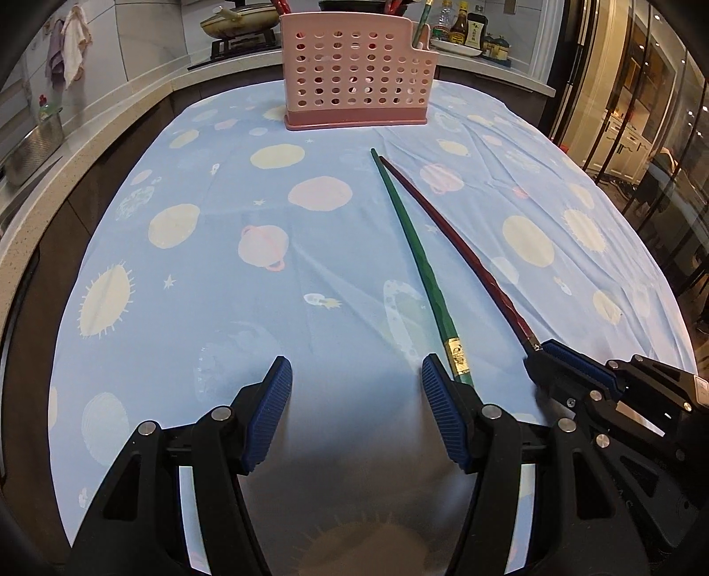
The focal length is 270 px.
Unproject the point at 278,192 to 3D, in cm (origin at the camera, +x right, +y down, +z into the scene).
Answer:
(-6.1, -7.6, 20.3)

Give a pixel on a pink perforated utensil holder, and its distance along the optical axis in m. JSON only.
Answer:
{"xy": [356, 73], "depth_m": 0.234}

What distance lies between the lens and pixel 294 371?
0.418 feet

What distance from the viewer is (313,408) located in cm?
11.8

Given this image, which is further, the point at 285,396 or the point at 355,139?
the point at 355,139

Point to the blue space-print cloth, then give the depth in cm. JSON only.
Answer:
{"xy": [221, 275], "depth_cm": 15.7}

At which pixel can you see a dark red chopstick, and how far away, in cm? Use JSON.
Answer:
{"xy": [456, 241], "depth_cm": 17.9}

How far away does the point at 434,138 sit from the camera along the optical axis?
0.924 ft

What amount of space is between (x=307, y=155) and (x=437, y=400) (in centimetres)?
23.6

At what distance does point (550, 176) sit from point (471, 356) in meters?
0.291

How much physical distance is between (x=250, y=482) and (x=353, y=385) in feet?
0.230

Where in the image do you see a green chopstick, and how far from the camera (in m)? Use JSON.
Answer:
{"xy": [419, 257], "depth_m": 0.168}

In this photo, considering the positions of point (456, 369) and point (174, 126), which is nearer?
point (456, 369)

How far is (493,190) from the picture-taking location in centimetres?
22.5

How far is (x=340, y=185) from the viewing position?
0.691ft

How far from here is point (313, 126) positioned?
27.7 cm

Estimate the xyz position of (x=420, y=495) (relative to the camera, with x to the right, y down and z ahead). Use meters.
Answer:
(0.030, 0.093, 0.094)

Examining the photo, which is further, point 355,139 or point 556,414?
point 355,139

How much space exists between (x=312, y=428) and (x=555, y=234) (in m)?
0.248

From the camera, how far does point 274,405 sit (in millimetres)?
94

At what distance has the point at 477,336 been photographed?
0.141m
